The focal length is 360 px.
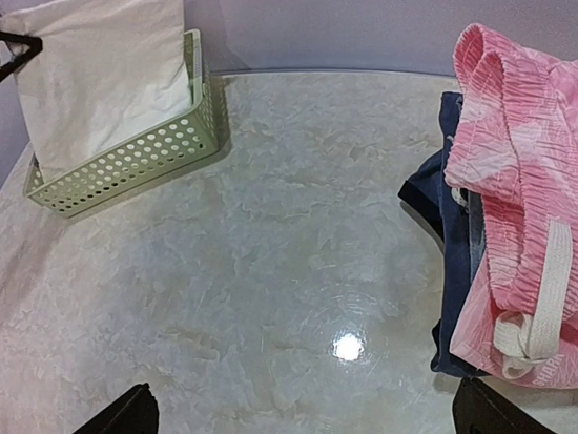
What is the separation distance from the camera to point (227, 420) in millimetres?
281

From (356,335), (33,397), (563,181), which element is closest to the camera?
(563,181)

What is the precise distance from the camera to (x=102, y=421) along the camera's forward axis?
2.72 inches

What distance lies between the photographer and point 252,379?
0.295m

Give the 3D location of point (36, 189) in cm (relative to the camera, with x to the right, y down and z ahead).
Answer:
(-33.9, -3.8, 39.8)

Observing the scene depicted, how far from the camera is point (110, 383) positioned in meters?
0.326

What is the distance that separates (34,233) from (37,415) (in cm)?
28.9

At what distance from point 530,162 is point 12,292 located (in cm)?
64.4

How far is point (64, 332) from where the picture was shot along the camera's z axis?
37.4 centimetres

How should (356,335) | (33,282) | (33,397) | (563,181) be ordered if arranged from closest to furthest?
(563,181), (356,335), (33,397), (33,282)

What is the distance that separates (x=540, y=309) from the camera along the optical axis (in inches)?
4.79

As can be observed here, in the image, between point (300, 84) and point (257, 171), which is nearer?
point (257, 171)

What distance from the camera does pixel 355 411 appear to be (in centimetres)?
26.0

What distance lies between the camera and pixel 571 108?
16.7cm

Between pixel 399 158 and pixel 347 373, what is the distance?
0.742 ft

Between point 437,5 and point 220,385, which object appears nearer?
point 220,385

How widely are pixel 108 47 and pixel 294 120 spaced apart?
0.868 ft

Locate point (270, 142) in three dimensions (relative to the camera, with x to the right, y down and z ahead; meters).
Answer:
(-0.022, -0.090, 0.429)

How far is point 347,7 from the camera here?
39.6 cm

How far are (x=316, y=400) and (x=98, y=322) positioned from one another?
0.877ft

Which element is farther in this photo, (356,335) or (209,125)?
(209,125)

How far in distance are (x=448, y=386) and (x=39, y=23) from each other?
565 mm

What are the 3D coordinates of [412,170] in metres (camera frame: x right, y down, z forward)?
(0.128, -0.049, 0.357)
